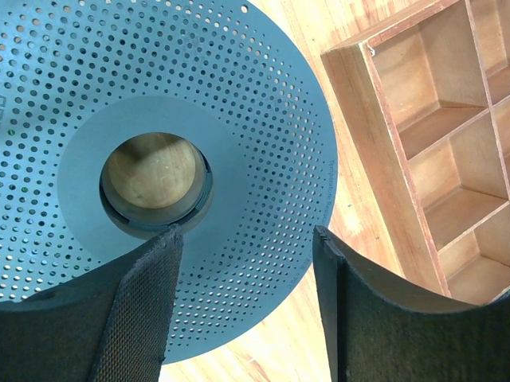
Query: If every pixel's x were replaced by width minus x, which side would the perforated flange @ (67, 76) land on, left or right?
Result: right
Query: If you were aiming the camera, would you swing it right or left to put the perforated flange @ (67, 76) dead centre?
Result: left
